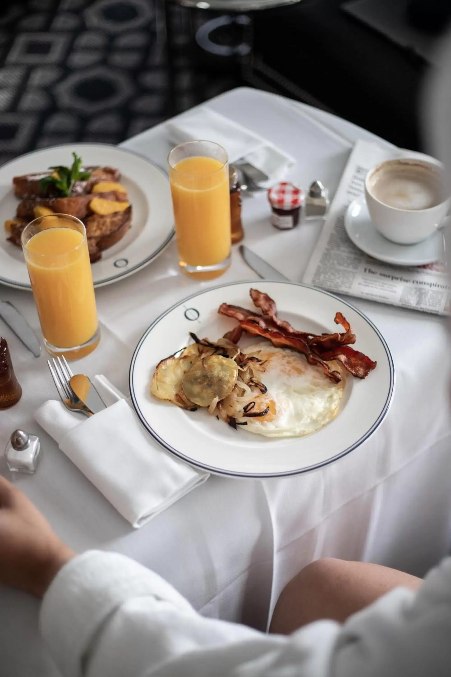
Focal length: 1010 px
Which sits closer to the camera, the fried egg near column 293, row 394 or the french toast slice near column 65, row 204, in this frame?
fried egg
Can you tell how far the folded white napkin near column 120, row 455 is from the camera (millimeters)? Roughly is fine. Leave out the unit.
999
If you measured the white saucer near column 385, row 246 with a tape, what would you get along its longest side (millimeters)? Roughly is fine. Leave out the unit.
122
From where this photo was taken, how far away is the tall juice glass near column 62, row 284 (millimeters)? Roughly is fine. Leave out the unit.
1077
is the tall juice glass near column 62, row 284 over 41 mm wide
yes
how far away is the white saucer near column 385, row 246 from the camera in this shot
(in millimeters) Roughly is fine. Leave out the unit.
1233
